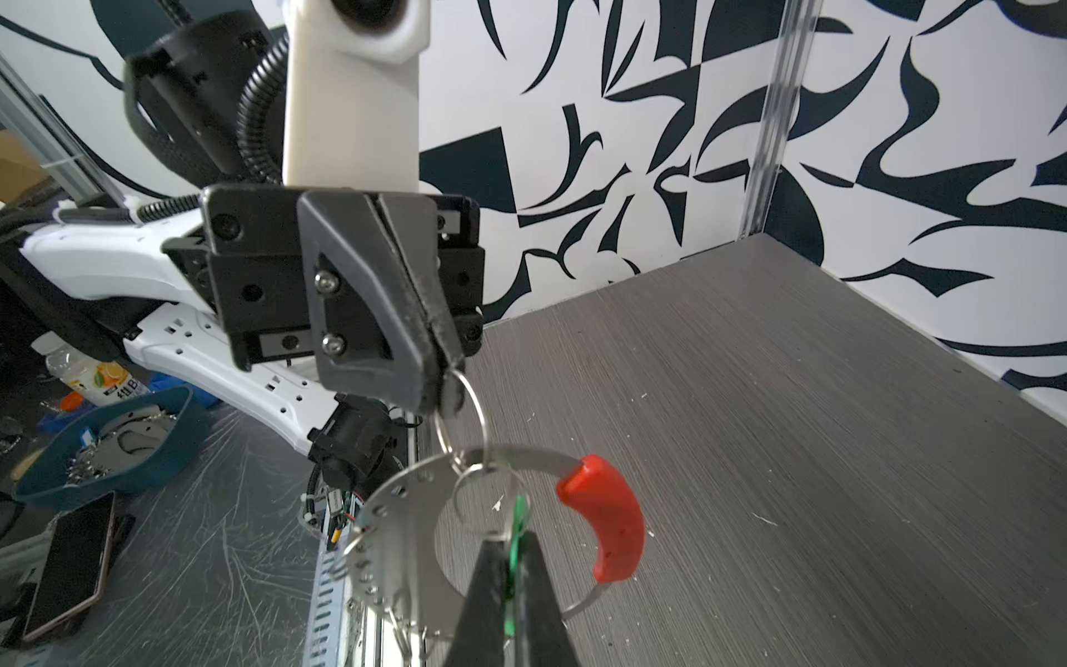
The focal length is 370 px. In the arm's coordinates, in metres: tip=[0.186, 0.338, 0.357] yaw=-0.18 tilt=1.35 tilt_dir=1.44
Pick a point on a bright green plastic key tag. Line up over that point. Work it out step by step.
Bright green plastic key tag: pixel (518, 512)
Going straight down, the gripper lands: below the image
Offset right in the image: about 0.005 m
Offset up in the image: about 0.006 m
Image right, in the arm's axes = (cos(yaw), sin(yaw)) = (cos(-0.18), sin(-0.18)) = (0.984, -0.179)
Image up, in the arm's axes = (-sin(yaw), cos(yaw)) = (0.179, 0.984)
Move = offset right * image right + offset up * image up = 0.005 * (0.984, -0.179) + 0.006 * (0.179, 0.984) = (0.006, 0.005) m
Target = tip + move = (0.186, 0.338) + (0.006, 0.005) = (0.192, 0.343) m
Length of the move = sqrt(0.006^2 + 0.005^2) = 0.008 m
Already lined up (within 0.02 m)? 0.008 < 0.02, so yes
